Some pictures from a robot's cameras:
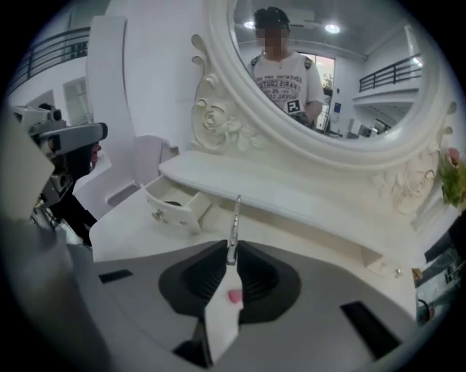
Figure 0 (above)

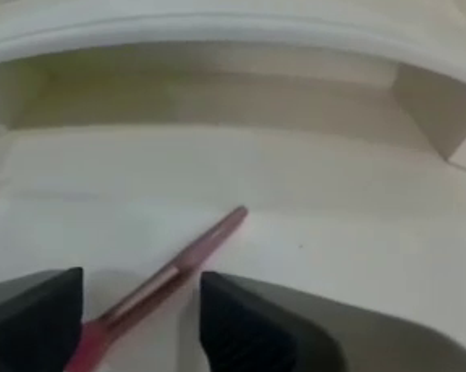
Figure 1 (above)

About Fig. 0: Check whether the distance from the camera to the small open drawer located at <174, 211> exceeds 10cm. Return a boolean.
True
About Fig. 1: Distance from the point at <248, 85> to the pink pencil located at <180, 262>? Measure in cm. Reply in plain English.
Measured point to point, the pink pencil located at <180, 262> and the point at <248, 85> are 16.6cm apart.
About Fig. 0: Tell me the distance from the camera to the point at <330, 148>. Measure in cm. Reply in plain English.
The point at <330, 148> is at a depth of 15.4cm.
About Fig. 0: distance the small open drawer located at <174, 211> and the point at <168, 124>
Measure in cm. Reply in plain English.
The straight-line distance between the small open drawer located at <174, 211> and the point at <168, 124> is 40.9cm.
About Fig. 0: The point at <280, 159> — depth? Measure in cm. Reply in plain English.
Judging by eye, the point at <280, 159> is 22.6cm from the camera.
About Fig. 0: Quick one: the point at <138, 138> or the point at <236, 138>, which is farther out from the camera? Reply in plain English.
Given the point at <236, 138> and the point at <138, 138>, the farther one from the lens is the point at <138, 138>.
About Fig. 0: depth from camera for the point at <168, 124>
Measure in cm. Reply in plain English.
Measured from the camera, the point at <168, 124> is 38.5cm away.
